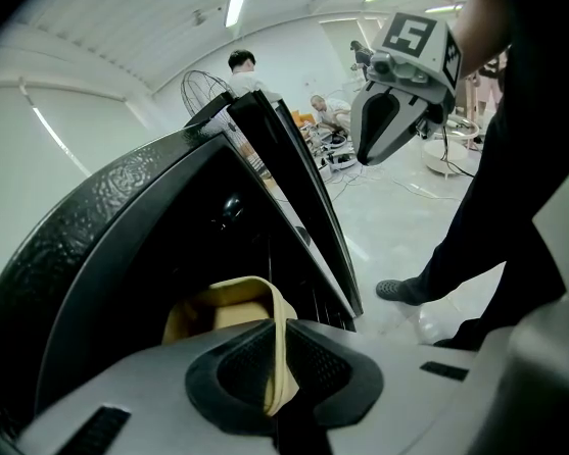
Find any container and give the pixel. Answer: (218, 309)
